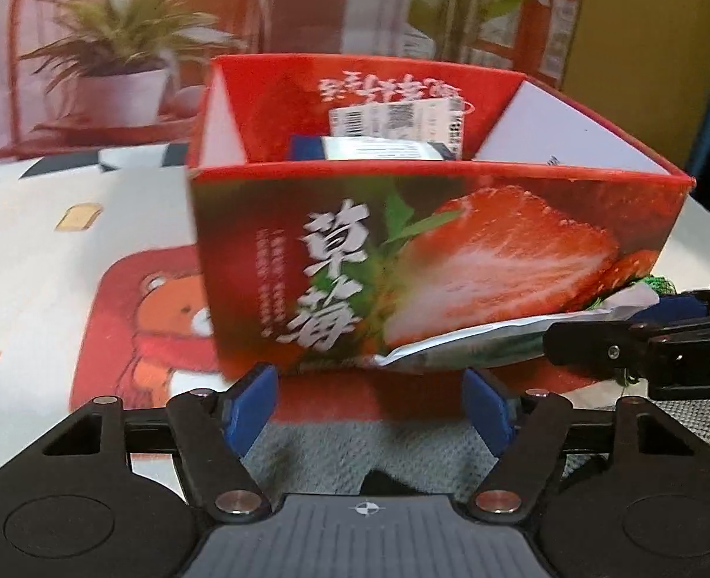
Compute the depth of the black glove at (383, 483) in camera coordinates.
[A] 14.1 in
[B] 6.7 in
B
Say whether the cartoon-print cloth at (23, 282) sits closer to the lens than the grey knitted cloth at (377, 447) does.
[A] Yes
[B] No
B
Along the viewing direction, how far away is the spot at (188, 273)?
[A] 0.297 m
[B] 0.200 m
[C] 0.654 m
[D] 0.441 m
A
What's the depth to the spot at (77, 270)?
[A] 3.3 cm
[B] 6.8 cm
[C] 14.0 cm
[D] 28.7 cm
D
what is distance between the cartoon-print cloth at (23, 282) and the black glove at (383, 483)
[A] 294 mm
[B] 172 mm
A
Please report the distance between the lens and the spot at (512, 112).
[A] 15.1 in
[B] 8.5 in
A
